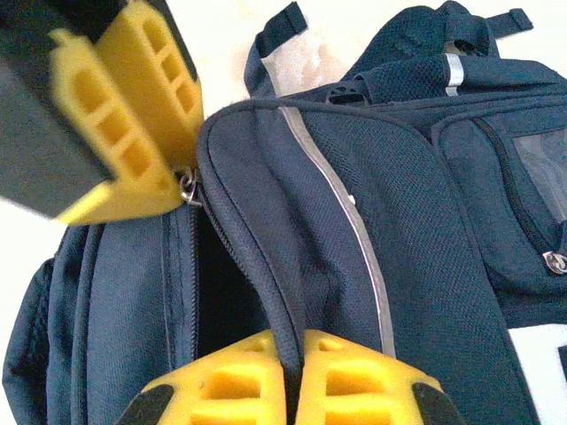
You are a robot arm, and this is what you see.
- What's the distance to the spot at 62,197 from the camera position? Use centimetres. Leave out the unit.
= 10
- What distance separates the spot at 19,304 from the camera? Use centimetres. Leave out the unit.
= 25
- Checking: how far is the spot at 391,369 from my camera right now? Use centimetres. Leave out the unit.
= 7
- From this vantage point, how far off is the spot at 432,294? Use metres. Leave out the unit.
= 0.16
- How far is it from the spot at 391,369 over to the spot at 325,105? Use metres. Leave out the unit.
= 0.13
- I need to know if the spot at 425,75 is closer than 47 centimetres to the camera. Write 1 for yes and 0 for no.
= 1
